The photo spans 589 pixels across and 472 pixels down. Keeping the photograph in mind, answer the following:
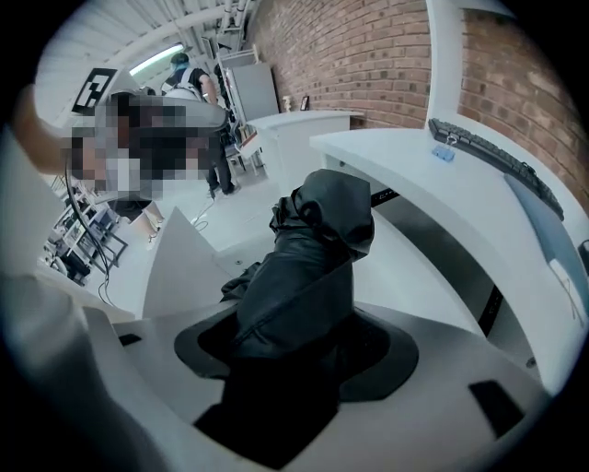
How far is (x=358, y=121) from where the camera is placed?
724 mm

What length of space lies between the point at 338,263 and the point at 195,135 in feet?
0.619

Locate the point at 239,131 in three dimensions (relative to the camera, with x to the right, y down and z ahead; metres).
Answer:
(-0.797, -1.449, 1.636)

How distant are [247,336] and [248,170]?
2333mm

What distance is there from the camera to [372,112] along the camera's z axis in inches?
23.48

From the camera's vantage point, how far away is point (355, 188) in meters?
0.101

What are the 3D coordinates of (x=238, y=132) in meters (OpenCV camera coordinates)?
(-0.823, -1.460, 1.666)

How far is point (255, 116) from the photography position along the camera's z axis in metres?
1.540

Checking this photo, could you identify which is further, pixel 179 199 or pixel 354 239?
pixel 179 199

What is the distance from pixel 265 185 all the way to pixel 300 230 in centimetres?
166.1

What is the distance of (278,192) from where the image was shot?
1.492 meters

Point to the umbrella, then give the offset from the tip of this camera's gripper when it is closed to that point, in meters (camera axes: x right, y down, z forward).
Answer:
(315, 263), offset (0.020, -0.033, -0.015)

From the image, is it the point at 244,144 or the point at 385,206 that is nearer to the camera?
the point at 385,206

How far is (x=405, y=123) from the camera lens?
468 mm

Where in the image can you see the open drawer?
(425,277)

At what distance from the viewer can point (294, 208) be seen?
10.5 cm

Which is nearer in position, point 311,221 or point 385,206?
point 311,221

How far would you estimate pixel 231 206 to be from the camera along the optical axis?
1416 millimetres

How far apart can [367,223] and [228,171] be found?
1664 millimetres
